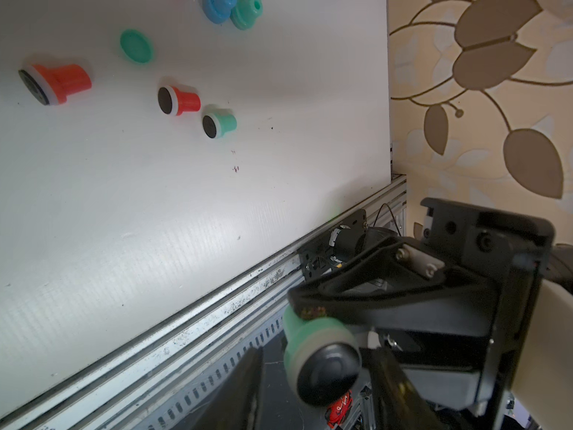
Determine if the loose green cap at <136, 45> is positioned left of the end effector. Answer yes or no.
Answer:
yes
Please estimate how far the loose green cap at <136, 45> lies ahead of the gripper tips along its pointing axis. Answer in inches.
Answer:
8.3
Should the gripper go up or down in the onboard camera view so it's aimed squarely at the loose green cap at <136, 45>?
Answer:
up
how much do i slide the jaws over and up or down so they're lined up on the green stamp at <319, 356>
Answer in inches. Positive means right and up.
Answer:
[0.0, 0.3]
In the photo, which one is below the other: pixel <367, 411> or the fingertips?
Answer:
pixel <367, 411>
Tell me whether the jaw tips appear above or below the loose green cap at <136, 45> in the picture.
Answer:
below
